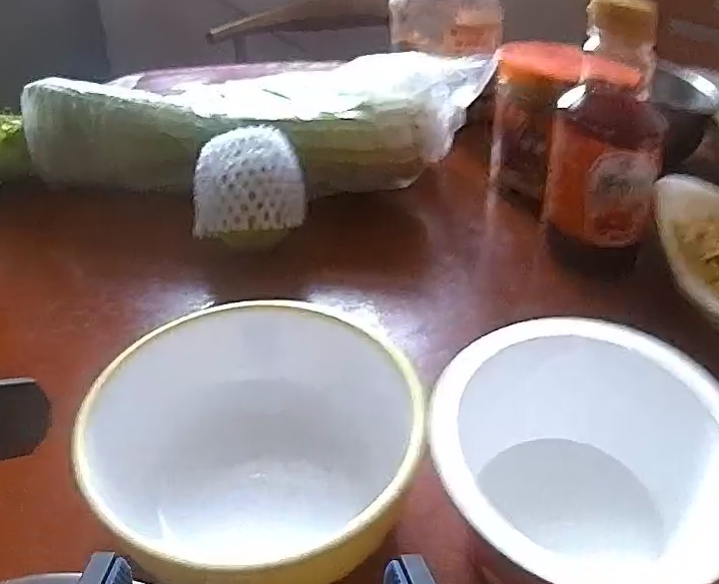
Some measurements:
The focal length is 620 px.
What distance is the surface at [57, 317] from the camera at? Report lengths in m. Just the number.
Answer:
0.304
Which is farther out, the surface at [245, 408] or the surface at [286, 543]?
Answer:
surface at [245, 408]
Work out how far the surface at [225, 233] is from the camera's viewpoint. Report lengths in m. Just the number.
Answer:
0.321
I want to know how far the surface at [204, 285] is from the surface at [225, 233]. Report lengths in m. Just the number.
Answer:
0.030
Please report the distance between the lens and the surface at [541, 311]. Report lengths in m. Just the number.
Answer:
0.307
